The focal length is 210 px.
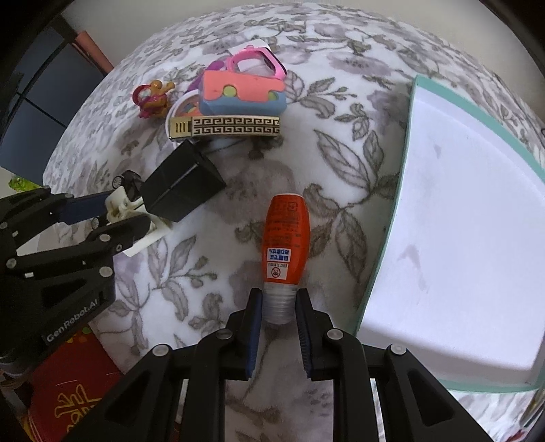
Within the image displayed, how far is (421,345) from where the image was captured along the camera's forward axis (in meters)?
0.101

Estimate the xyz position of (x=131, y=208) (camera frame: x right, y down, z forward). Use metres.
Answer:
(-0.104, -0.023, 0.124)

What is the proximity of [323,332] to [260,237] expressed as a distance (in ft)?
0.252

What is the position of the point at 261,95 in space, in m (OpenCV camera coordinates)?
(-0.011, -0.111, 0.133)

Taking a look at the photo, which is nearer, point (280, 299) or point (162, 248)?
point (280, 299)

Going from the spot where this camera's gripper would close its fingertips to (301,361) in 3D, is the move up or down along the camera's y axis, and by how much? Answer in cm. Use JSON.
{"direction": "down", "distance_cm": 4.1}

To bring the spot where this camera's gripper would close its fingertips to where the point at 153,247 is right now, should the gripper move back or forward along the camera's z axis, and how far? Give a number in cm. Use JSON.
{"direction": "forward", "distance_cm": 2.4}

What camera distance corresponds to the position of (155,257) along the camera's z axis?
0.150 meters

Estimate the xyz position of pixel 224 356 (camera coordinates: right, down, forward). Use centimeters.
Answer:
(-2.0, 4.4, 6.9)

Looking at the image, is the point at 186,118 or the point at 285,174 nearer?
the point at 186,118

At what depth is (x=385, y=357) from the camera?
0.213ft

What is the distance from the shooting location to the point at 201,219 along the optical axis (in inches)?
5.87

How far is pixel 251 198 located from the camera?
145 mm

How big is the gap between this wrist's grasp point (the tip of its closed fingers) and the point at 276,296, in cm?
2.0

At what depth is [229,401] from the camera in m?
0.116

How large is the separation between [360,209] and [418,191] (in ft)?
0.154

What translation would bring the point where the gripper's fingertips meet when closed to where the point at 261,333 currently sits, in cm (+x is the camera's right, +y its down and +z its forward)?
(-1.0, 2.3, -0.6)

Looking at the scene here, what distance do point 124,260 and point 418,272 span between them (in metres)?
0.237

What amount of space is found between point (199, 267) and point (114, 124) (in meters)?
0.297

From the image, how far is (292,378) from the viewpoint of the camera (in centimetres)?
11.4

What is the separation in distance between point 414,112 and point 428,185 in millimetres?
76

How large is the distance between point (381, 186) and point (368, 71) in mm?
143

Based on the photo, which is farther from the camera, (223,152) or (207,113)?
(223,152)

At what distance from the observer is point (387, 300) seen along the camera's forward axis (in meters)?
0.113

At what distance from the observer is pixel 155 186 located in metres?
0.120
